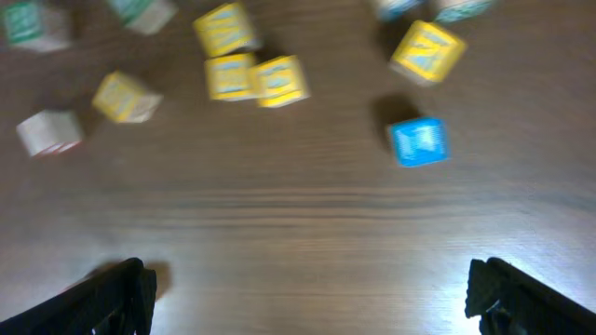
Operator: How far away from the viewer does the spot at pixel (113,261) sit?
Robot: Roughly 313 millimetres from the viewpoint.
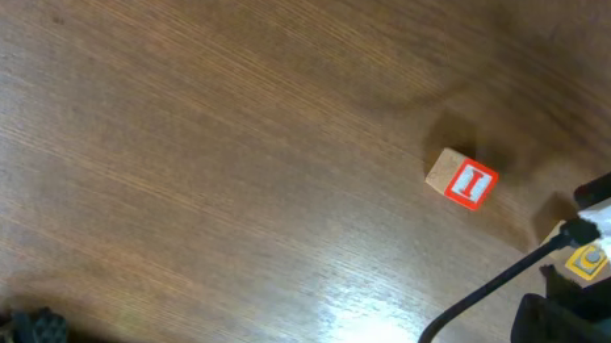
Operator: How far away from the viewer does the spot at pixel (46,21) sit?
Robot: Roughly 256 millimetres from the viewpoint.
